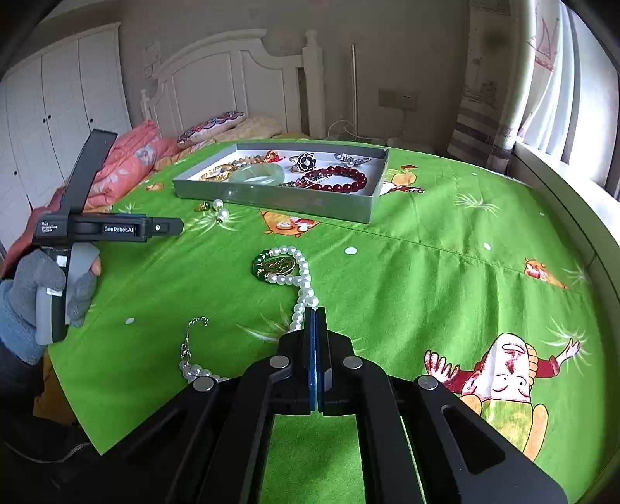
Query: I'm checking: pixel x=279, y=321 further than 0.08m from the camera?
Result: Yes.
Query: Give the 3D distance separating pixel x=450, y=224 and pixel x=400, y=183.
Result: Approx. 0.107m.
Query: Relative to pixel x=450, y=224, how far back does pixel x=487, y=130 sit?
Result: Approx. 0.292m.
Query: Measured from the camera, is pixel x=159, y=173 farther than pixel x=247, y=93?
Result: No.
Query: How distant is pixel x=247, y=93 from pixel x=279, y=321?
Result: Approx. 1.323m.
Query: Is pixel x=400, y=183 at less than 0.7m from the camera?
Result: Yes.
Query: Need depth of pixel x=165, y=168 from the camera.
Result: Approx. 0.465m.
